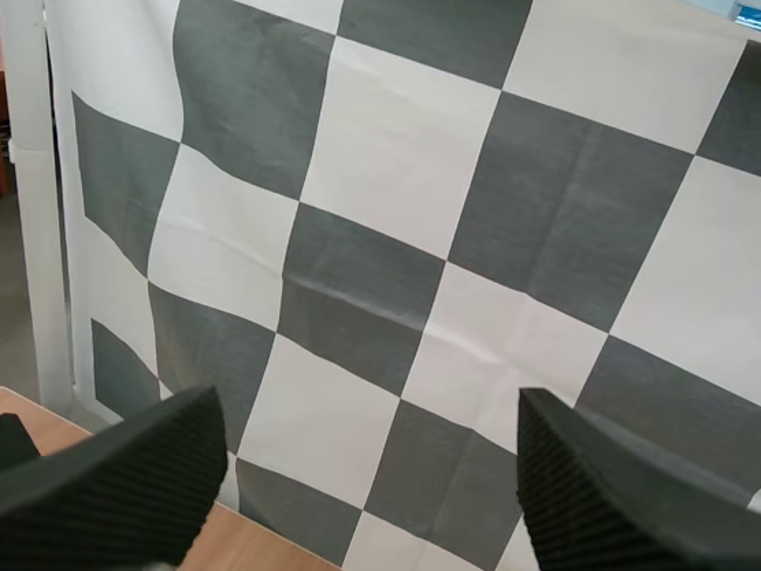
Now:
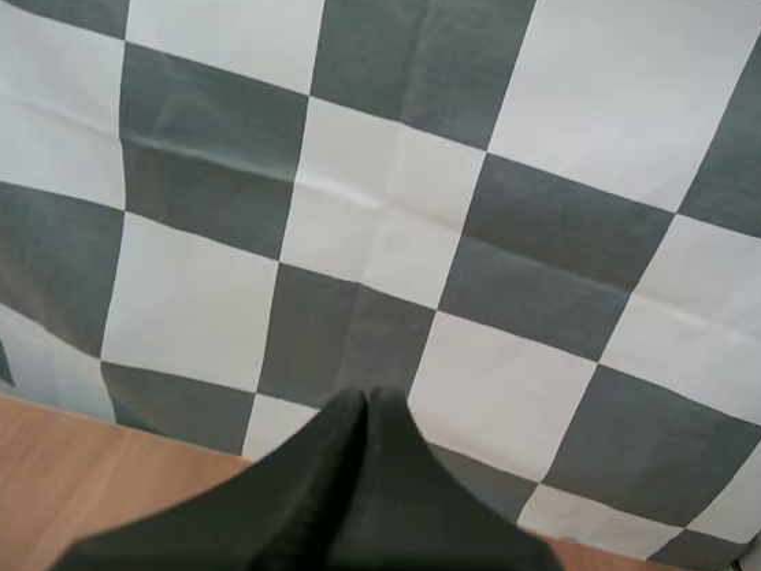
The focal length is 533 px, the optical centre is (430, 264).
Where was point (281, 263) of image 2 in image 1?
[402, 400]
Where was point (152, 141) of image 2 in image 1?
[307, 282]
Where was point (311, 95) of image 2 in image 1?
[448, 260]
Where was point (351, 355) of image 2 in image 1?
[455, 494]
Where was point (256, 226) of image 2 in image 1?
[385, 364]
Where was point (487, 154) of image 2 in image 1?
[609, 336]
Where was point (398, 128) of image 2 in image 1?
[525, 299]
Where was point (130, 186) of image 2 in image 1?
[284, 314]
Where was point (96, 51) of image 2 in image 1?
[275, 207]
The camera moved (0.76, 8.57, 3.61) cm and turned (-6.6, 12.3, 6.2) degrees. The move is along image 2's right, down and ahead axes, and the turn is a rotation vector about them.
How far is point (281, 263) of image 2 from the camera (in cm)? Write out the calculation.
Same point in image 1: (402, 400)
Lens distortion: small
Corrected for the turn = (402, 400) rotated by (6.6, -12.3, -6.2) degrees = (298, 348)
Parallax in y = 348 - 263 = 85 px
Pixels from centre = 348 - 264 = 84 px
Depth = (focal length × move down - pixels from centre × move ahead) / parallax = (533 × 8.57 - 84 × 3.61) / 85 = (4567.81 - 303.24) / 85 = 4264.57 / 85 = 50.2 cm
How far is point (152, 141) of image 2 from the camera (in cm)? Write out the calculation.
Same point in image 1: (307, 282)
Lens distortion: small
Corrected for the turn = (307, 282) rotated by (6.6, -12.3, -6.2) degrees = (177, 240)
Parallax in y = 240 - 141 = 99 px
Pixels from centre = 240 - 264 = -24 px
Depth = (focal length × move down - pixels from centre × move ahead) / parallax = (533 × 8.57 - (-24) × 3.61) / 99 = (4567.81 - (-86.64)) / 99 = 4654.45 / 99 = 47.0 cm
